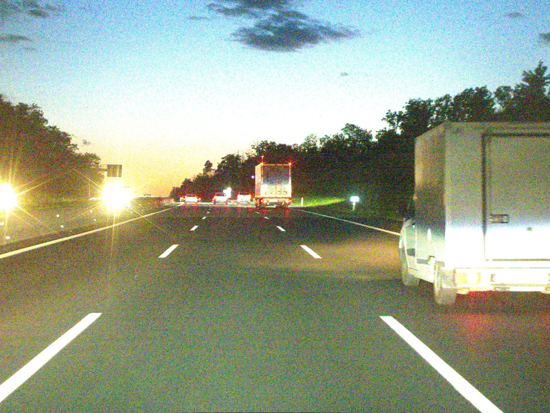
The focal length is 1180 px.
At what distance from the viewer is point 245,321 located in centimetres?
1342

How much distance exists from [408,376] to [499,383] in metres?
0.80

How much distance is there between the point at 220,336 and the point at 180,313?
2342 millimetres

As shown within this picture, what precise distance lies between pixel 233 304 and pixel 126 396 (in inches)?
263

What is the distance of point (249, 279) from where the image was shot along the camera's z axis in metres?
19.3

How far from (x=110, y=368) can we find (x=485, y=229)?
526 cm

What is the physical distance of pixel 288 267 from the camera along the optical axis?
73.4ft

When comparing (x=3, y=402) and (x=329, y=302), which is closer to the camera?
(x=3, y=402)

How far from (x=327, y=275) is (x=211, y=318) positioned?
7.18 m

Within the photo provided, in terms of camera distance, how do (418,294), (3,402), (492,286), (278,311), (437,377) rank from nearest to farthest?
(3,402)
(437,377)
(492,286)
(278,311)
(418,294)

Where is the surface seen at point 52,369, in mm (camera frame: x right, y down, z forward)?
(-1860, 1352, 9830)

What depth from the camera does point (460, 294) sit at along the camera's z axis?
14.5 meters

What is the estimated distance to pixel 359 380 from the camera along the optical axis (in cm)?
944

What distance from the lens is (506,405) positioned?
8421mm

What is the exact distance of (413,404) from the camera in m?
8.39

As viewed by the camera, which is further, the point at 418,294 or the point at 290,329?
the point at 418,294

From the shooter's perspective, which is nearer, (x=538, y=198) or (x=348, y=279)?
(x=538, y=198)

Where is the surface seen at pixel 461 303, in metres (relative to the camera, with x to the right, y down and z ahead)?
(2.29, 1.18, 14.47)

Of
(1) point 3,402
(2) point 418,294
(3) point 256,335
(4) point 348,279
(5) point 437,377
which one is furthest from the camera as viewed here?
(4) point 348,279

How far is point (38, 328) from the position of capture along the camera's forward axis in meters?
12.7

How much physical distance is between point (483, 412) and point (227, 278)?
11994mm

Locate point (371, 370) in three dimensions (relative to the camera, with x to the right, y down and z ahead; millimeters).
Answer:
(811, 1373, 9953)

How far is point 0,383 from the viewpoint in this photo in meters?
9.11
